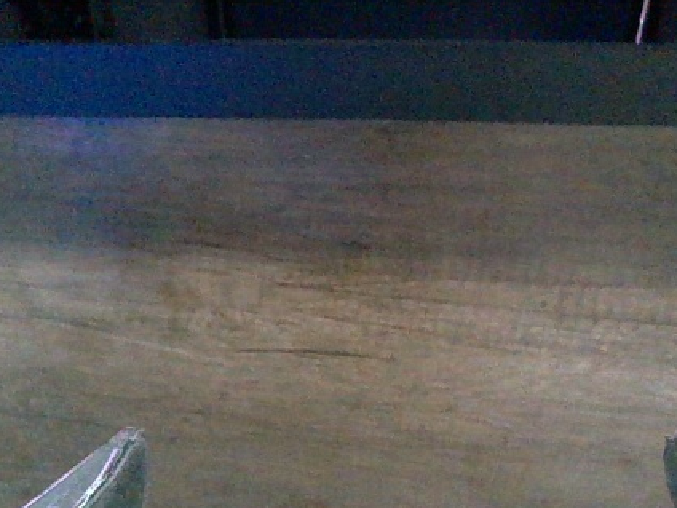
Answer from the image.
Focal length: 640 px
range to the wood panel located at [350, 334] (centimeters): 31.0
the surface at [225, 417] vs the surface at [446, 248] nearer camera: surface at [446, 248]
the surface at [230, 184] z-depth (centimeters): 28.8
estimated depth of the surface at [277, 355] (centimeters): 32.0
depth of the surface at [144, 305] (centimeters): 31.7
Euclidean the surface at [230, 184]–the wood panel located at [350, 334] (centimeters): 9.1
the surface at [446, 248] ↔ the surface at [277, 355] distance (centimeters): 10.1
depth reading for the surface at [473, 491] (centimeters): 34.1
